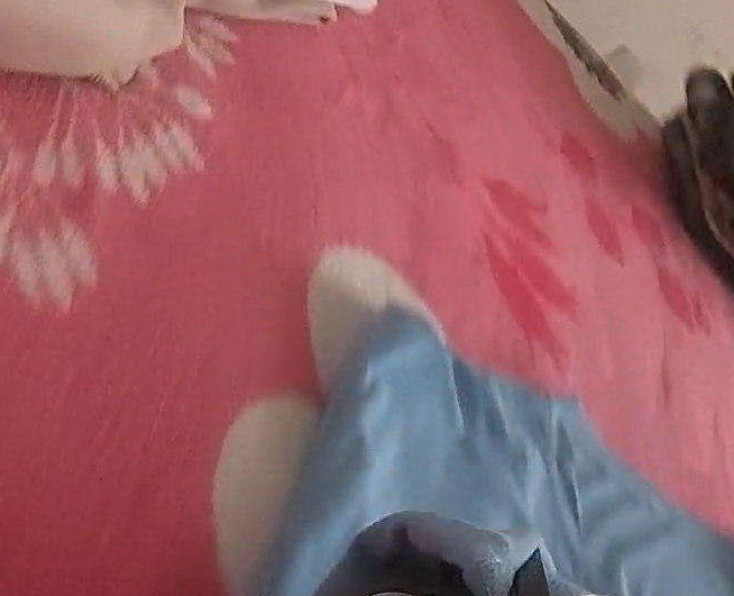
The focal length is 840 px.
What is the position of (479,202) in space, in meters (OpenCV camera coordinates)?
(0.065, -0.056, 0.488)

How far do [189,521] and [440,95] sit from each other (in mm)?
348

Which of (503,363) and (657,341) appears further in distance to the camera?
(657,341)

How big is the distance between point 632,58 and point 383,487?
1.457 m

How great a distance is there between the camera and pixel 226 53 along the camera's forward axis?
1.264 ft

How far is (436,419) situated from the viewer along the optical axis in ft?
1.071

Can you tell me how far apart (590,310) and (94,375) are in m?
0.353

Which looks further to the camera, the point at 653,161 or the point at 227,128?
the point at 653,161

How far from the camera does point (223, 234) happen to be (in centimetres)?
32.5

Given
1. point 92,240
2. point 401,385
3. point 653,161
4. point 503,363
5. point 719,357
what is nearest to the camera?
point 92,240

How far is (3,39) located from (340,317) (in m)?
0.175

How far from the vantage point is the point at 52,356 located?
247mm

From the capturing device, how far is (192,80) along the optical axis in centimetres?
35.6

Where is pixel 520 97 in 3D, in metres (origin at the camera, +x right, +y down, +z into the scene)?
(0.112, -0.153, 0.618)

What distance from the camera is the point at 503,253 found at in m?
0.479

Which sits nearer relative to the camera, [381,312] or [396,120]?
[381,312]

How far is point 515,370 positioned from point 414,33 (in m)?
0.249

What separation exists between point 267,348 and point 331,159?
124 mm

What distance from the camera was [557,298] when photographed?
499 mm

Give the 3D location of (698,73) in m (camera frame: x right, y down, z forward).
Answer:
(0.346, -0.246, 0.829)

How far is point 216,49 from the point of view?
381 millimetres

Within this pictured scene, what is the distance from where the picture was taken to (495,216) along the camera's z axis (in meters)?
0.492

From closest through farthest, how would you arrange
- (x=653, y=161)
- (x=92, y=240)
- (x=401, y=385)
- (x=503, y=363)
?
(x=92, y=240), (x=401, y=385), (x=503, y=363), (x=653, y=161)
